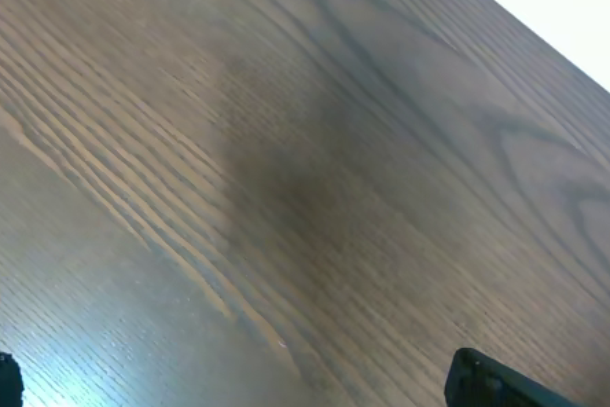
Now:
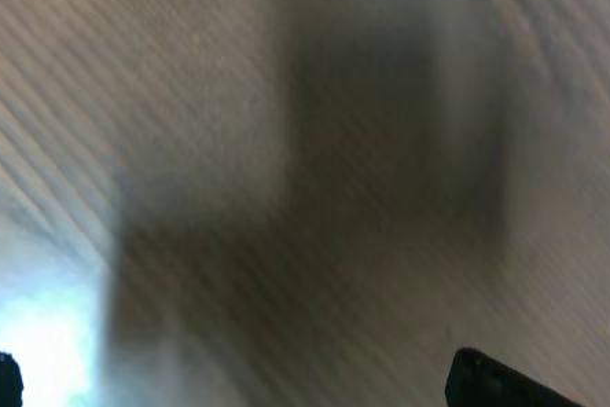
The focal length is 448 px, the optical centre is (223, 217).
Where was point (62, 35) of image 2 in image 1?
hidden
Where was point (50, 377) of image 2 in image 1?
out of view
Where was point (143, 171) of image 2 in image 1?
out of view
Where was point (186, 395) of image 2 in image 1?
out of view
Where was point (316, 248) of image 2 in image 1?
out of view
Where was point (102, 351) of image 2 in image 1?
out of view
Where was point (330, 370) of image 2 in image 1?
out of view
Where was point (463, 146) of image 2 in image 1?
out of view
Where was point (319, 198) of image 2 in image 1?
out of view
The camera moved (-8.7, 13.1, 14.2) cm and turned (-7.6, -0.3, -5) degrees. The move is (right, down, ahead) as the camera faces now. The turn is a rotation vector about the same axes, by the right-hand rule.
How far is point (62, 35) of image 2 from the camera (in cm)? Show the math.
In image 1: hidden, so can't triangulate
Depth by eye ≈ 16.0 cm
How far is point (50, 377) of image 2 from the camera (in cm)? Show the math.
In image 1: out of view, so can't triangulate
Depth by eye ≈ 15.6 cm
